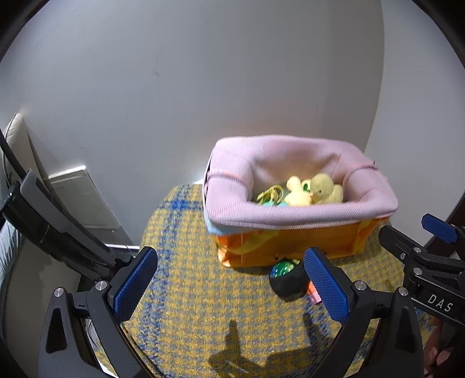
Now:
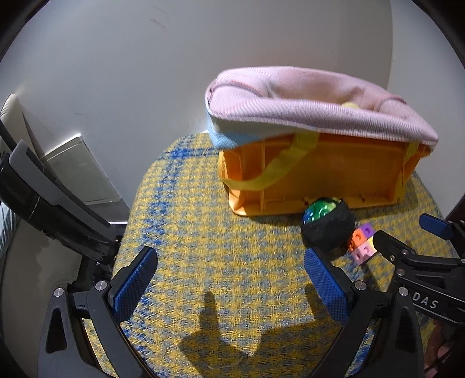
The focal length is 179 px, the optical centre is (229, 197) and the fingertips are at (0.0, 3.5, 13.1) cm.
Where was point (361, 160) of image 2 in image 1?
[319, 233]
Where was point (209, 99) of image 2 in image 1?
[205, 192]
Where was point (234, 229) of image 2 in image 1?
[221, 276]
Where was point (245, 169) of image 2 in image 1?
[229, 242]
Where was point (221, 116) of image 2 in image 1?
[213, 219]
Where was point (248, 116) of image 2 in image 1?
[231, 221]
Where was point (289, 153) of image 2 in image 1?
[259, 236]
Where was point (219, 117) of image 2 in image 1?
[212, 219]
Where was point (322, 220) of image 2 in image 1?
[281, 277]
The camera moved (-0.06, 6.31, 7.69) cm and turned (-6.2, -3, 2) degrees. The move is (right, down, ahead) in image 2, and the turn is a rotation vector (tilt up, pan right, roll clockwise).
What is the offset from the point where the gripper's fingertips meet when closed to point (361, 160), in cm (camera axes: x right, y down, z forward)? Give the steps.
In image 1: (319, 233)
Lens distortion: too large to triangulate
Estimated depth ≈ 15.7 cm
Right of the camera ≈ 14.7 cm
Down from the camera ≈ -4.0 cm
From the fingertips = (right, down, depth) − fingertips = (14.7, -4.0, 15.7) − (0.0, 3.5, 13.1) = (14.7, -7.5, 2.6) cm
Is that point where the fingertips would close? no
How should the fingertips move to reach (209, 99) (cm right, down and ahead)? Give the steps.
In image 1: (205, 192)
Lens distortion: too large to triangulate
Estimated depth ≈ 14.6 cm
Right of the camera ≈ -1.9 cm
Down from the camera ≈ -9.0 cm
From the fingertips = (right, down, depth) − fingertips = (-1.9, -9.0, 14.6) − (0.0, 3.5, 13.1) = (-1.9, -12.5, 1.5) cm
Is that point where the fingertips would close? no
